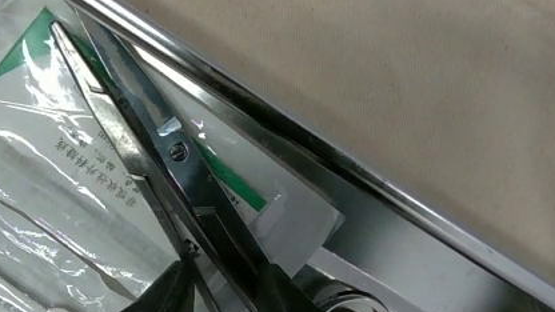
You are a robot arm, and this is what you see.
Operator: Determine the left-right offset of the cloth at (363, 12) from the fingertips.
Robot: 4 cm to the right.
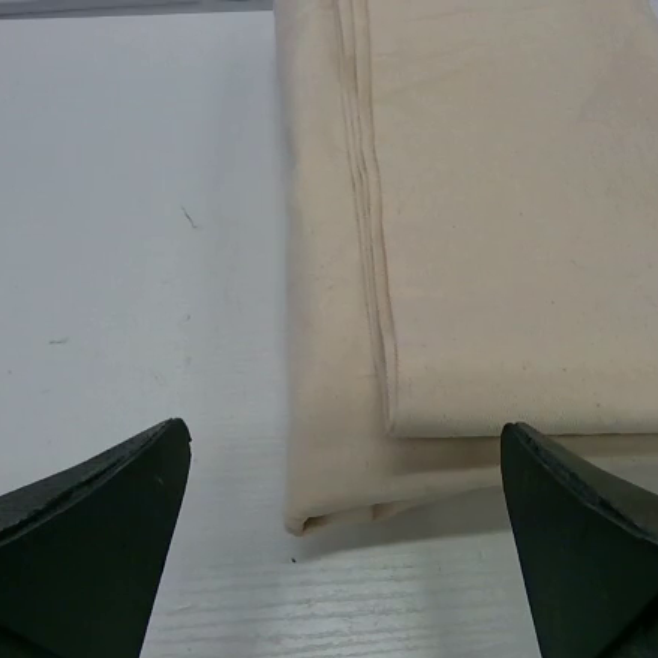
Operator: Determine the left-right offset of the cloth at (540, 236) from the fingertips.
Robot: 7 cm to the right.
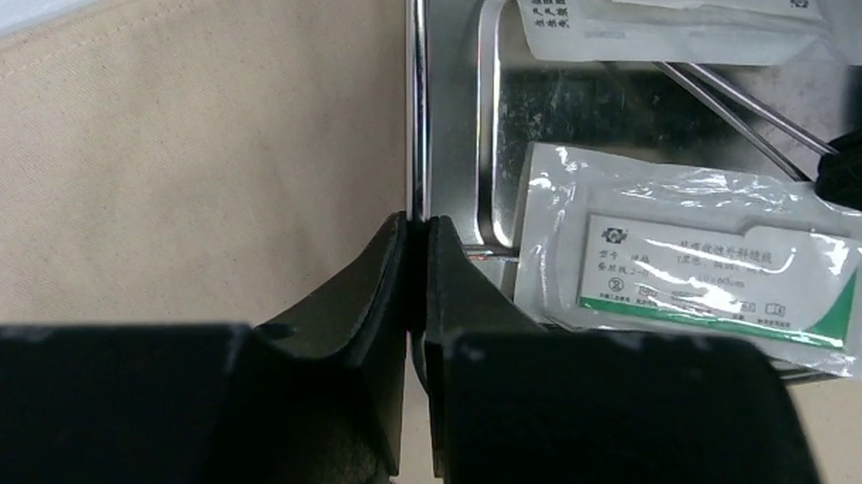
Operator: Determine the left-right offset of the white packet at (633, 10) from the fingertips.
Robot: 6 cm to the right.
